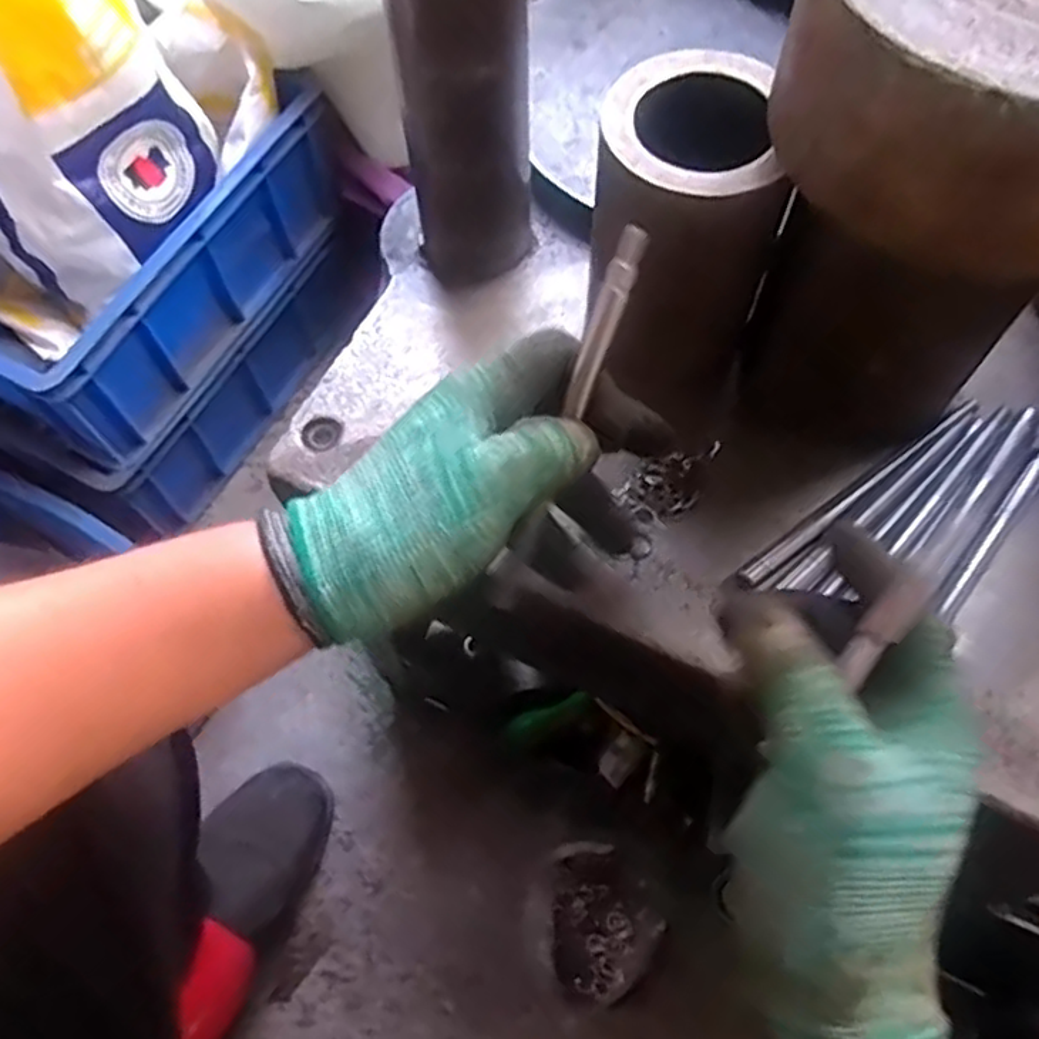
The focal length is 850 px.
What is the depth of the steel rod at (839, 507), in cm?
42.0
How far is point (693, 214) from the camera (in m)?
0.39
